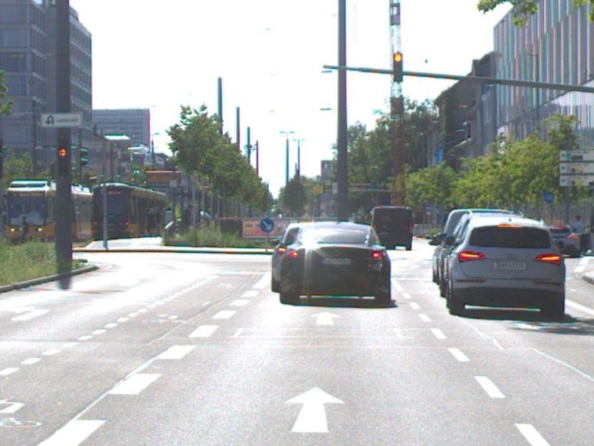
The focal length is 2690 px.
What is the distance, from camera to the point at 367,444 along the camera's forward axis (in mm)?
17217

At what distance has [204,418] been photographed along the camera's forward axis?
19.2m

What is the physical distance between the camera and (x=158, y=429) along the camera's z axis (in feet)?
59.7

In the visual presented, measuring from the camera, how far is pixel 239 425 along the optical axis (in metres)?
18.4

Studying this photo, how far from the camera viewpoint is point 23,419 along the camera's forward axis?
1880cm

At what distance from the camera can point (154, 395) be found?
21.4 metres

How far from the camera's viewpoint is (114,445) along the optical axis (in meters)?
16.9

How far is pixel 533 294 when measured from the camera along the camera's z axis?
143ft
